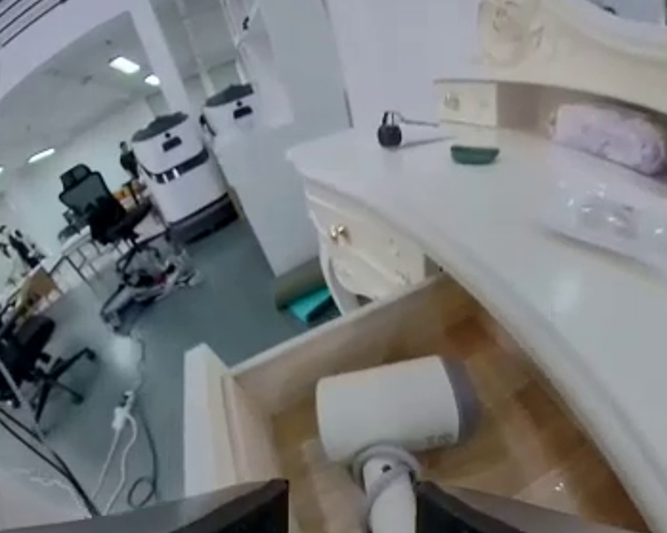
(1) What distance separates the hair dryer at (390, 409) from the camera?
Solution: about 0.6 feet
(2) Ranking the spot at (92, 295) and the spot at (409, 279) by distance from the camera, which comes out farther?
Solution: the spot at (92, 295)
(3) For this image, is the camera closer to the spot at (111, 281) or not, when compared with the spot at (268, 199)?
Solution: no
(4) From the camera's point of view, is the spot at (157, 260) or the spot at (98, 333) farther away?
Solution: the spot at (157, 260)
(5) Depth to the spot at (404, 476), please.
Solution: about 0.5 feet
